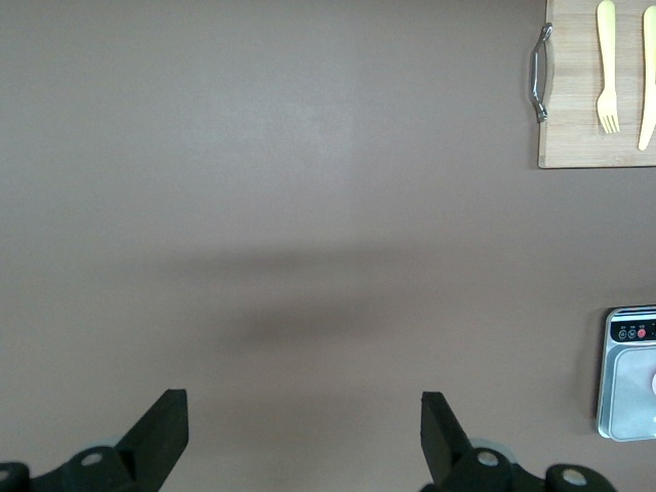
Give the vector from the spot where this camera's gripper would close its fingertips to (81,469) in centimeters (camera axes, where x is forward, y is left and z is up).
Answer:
(-6.5, 5.3, 0.7)

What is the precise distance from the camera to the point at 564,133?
51.7cm

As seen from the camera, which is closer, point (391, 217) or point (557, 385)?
point (391, 217)

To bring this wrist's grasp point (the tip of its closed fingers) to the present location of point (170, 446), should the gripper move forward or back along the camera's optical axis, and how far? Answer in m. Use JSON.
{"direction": "back", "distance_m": 0.029}

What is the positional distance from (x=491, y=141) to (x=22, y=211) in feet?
1.929

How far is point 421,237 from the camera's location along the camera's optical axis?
526 mm

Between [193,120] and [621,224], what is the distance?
0.590 metres

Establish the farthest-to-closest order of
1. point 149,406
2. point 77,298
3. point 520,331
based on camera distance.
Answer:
point 520,331
point 149,406
point 77,298

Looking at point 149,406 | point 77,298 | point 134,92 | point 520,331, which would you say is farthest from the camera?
point 520,331

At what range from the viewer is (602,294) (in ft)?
1.861

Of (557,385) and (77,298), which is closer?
(77,298)

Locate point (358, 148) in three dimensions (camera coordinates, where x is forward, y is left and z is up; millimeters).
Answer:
(498, -34, 128)

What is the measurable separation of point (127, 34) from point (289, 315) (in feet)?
1.264

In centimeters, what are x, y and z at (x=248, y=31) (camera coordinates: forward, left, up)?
(46.3, 9.7, 25.7)

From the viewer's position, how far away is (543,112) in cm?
51.1

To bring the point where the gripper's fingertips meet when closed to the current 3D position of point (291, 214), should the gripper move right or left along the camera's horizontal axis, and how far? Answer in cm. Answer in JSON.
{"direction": "left", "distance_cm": 4.0}

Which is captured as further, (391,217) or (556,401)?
(556,401)

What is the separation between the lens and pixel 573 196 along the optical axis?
538mm

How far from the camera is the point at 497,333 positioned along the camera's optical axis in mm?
561

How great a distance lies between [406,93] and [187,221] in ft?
1.036

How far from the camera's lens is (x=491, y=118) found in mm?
508

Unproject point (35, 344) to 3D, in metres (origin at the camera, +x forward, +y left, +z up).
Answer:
(0.500, 0.376, -0.120)

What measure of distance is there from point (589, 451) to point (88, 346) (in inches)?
29.32

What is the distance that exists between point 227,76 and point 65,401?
465 millimetres

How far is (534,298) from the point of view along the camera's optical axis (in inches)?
21.95

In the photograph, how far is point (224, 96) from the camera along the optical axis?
0.472 meters

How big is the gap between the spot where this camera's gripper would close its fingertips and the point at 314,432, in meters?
0.440
